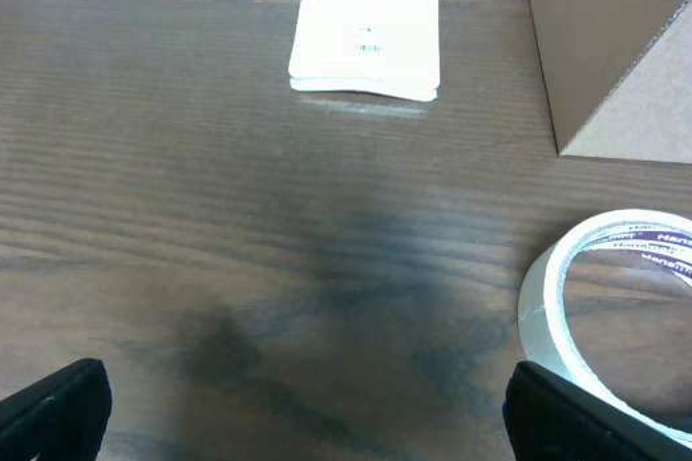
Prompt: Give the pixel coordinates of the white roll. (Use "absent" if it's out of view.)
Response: (619, 323)

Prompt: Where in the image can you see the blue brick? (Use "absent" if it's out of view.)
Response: absent

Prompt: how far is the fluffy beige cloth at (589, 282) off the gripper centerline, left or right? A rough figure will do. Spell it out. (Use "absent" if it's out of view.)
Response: absent

